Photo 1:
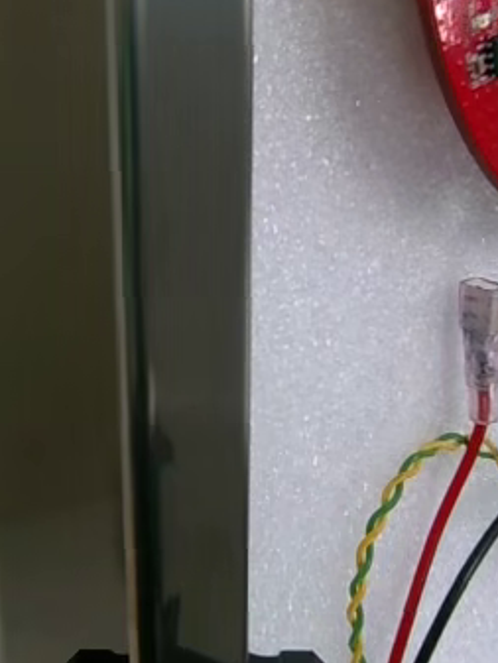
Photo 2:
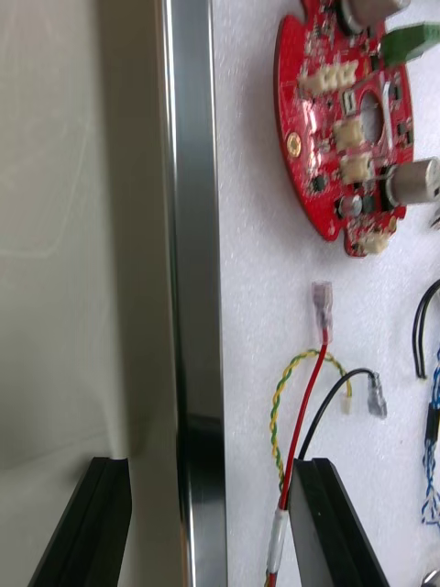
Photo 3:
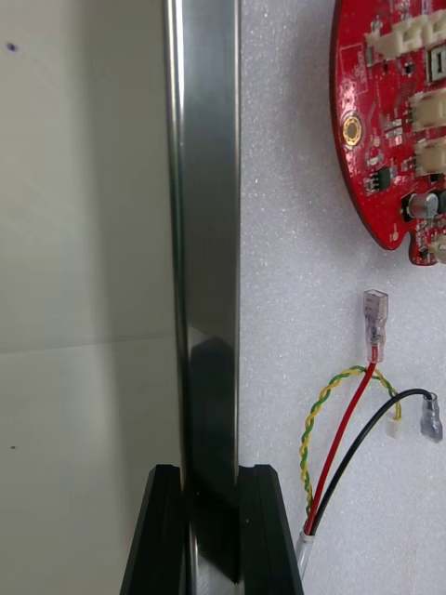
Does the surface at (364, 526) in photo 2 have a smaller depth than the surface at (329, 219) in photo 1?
No.
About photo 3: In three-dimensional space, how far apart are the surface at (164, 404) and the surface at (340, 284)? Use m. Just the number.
0.082
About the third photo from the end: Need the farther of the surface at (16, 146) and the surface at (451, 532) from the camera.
surface at (451, 532)
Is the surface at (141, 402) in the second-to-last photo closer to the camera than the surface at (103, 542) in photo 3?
Yes.
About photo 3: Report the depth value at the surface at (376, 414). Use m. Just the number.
0.170
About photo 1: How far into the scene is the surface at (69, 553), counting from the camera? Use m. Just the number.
0.116
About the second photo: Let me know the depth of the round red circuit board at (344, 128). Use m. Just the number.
0.116
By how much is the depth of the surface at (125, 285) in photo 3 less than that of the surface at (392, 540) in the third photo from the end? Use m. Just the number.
0.043
